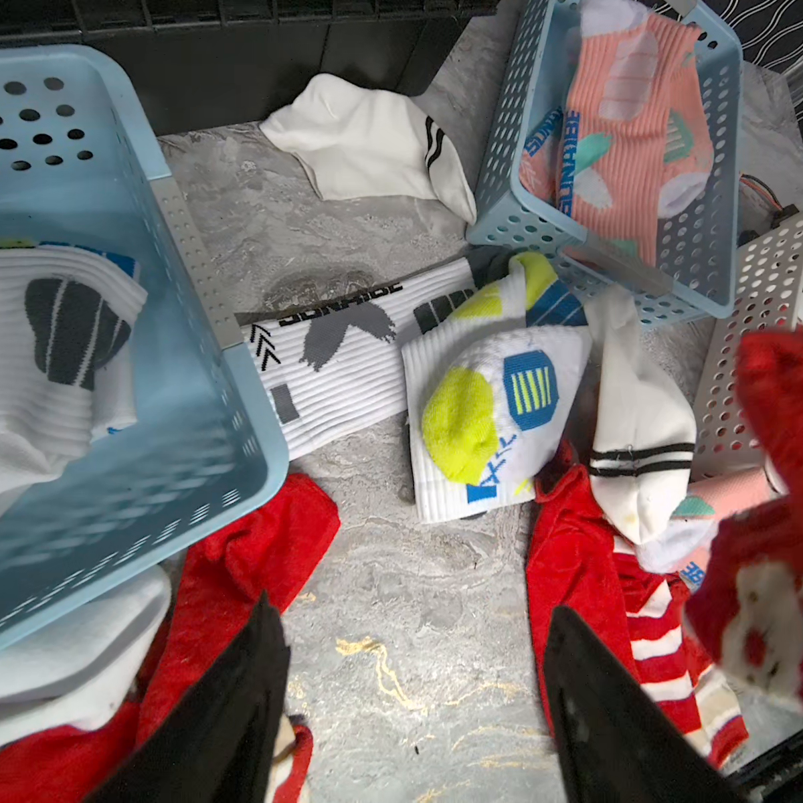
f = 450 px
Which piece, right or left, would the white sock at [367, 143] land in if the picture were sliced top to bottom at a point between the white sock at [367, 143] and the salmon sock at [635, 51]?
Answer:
left
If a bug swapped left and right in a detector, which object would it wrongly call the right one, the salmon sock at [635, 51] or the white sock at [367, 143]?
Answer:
the white sock
